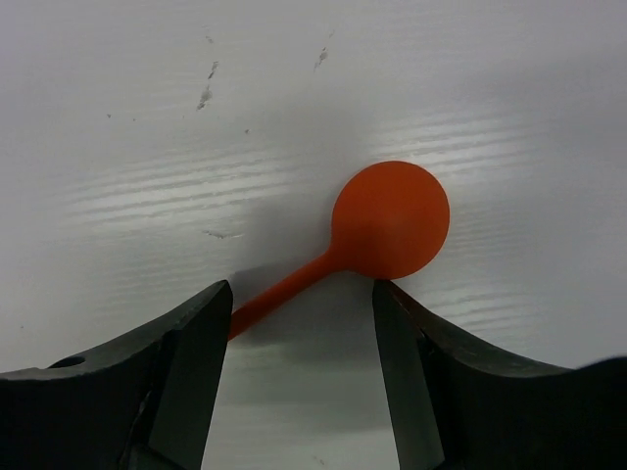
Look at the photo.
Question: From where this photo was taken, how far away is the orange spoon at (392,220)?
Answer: 5.4 in.

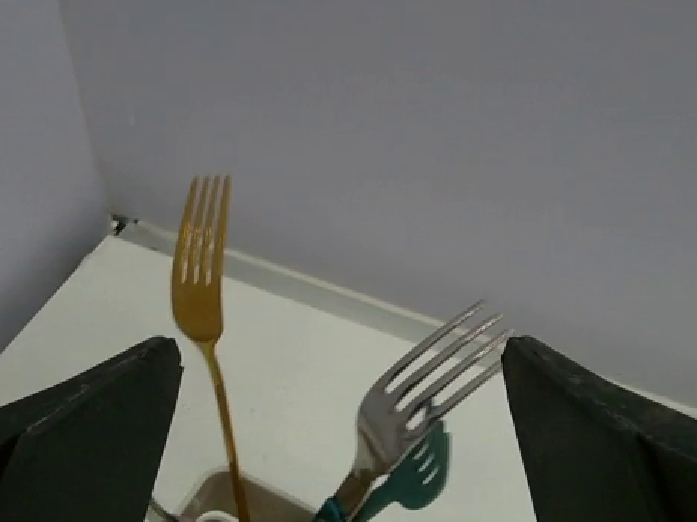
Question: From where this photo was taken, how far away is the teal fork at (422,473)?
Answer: 7.5 in.

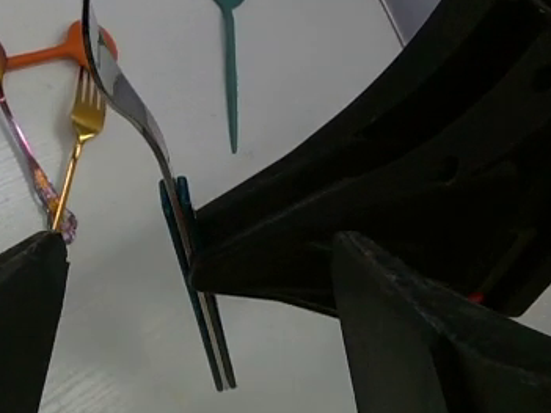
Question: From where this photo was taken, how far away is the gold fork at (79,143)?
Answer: 15.7 in.

